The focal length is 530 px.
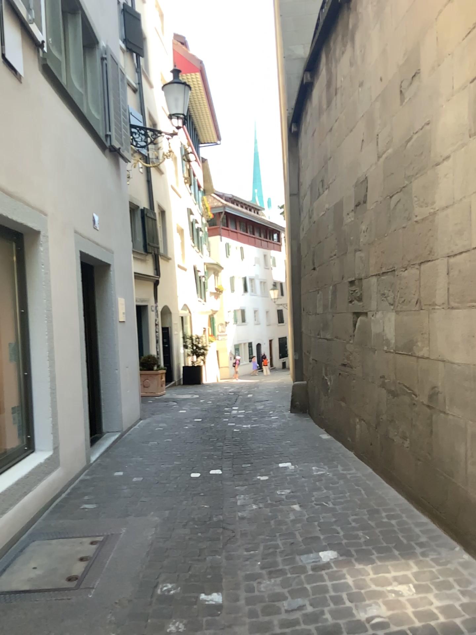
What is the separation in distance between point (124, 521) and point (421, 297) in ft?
8.01

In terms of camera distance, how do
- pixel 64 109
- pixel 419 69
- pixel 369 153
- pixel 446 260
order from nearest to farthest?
pixel 446 260, pixel 419 69, pixel 369 153, pixel 64 109

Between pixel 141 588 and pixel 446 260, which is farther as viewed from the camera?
pixel 446 260

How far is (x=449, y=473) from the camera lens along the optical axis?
9.66ft

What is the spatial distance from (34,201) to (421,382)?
117 inches

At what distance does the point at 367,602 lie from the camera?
2383mm

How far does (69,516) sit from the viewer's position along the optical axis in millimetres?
3674

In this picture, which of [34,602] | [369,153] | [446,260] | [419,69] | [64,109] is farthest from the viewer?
[64,109]

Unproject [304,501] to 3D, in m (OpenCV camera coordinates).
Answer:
(0.48, 1.34, 3.81)

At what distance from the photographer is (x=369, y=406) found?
4.45 metres

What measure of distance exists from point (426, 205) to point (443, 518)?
1841 mm

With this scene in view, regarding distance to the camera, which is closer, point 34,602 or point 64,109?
point 34,602

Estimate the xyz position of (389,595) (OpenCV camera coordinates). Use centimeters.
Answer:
(69, 128, 242)

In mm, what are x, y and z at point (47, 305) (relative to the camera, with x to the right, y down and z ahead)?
(-1496, -82, 4117)

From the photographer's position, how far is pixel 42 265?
4.09m

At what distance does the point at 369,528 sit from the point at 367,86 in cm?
346

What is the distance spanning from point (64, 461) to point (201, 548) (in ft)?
5.37

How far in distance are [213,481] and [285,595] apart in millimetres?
1966

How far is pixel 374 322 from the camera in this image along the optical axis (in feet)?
14.2

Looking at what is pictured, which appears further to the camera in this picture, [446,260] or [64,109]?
[64,109]

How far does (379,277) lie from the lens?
13.7 feet

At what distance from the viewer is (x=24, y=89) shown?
12.7 feet

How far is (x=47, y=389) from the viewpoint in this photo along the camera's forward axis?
4066 mm
